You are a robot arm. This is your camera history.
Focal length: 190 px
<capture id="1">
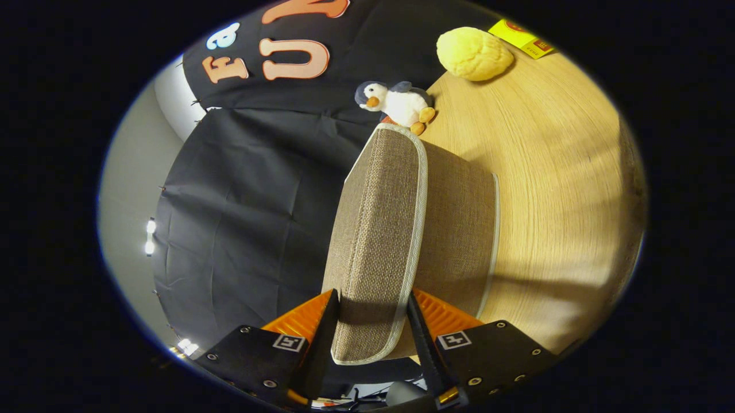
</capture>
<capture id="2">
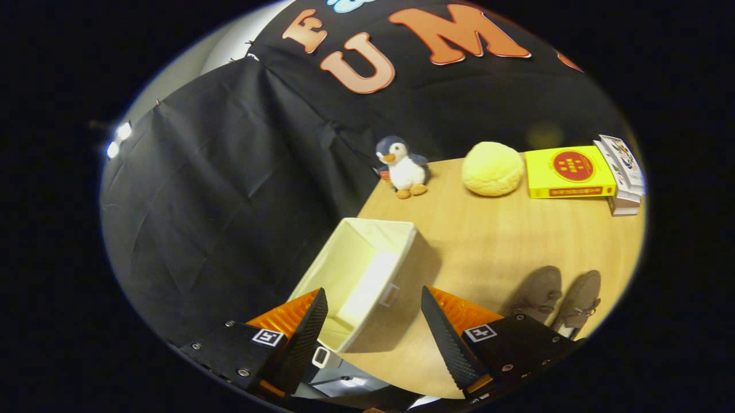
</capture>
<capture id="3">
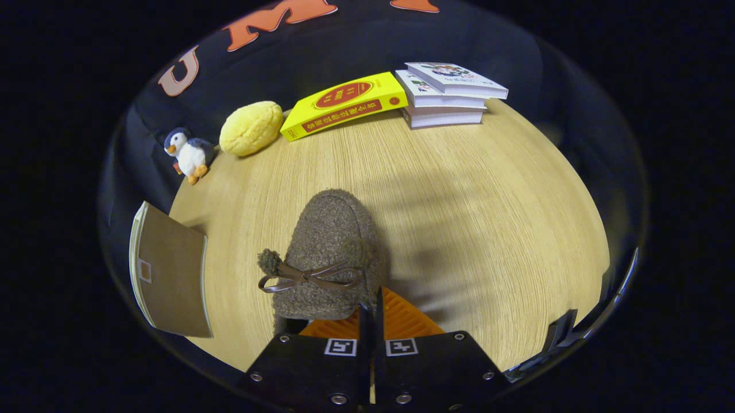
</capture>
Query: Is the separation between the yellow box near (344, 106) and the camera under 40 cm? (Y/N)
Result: Y.
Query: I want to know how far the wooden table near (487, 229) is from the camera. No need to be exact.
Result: Looks like 20 cm.
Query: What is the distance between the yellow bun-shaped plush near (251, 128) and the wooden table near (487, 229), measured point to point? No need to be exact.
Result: Roughly 47 cm.
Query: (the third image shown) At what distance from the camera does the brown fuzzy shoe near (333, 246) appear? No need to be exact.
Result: 13 cm or so.
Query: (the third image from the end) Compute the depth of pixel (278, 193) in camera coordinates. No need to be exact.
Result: It's roughly 86 cm from the lens.
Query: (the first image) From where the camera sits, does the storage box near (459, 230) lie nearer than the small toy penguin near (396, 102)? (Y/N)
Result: Y.
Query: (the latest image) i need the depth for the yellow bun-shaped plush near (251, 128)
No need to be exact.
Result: Approximately 30 cm.
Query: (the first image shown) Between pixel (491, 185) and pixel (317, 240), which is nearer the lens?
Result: Pixel (491, 185) is closest.
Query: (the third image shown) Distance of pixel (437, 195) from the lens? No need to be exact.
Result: Roughly 23 cm from the viewpoint.
